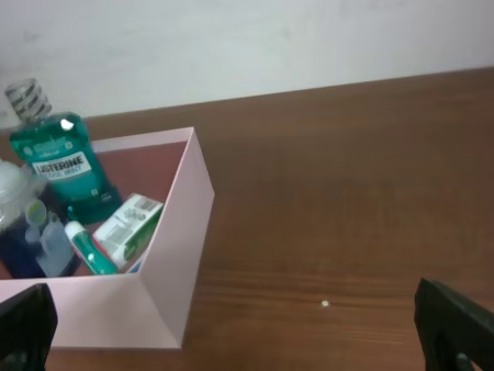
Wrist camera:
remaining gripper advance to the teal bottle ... 26.7 centimeters.
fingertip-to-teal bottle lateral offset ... Left: 18.1 centimeters.
